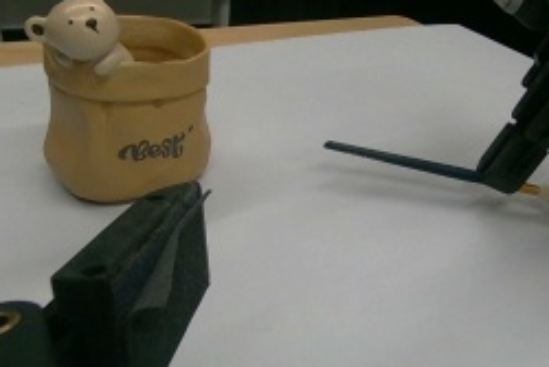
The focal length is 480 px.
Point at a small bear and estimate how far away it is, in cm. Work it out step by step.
Pixel: (77, 29)
Edges: (56, 53), (115, 15)
Size in pixels = √((115 - 56)² + (53 - 15)²) = 70 px
Actual size ≈ 2.9 cm
Distance = focal length · actual size / size in pixels = 480 · 2.9 / 70 = 19.9 cm
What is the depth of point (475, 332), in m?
0.23
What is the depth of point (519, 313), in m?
0.24
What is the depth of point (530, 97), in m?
0.29
